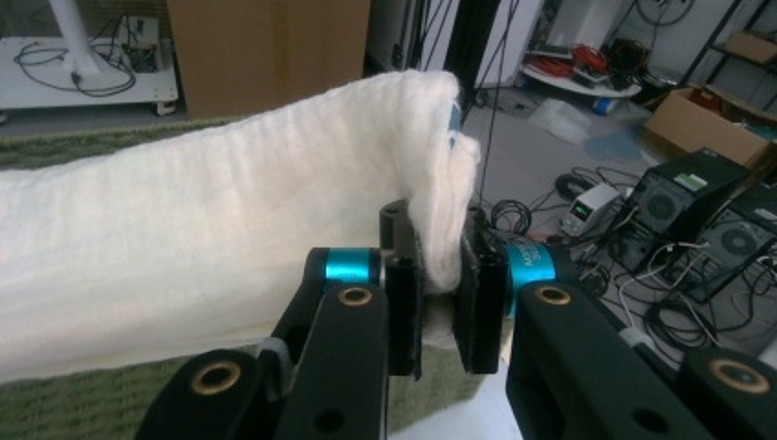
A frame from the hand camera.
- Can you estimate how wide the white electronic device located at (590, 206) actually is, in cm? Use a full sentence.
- For the white electronic device located at (590, 206), the width is 11.7 cm.
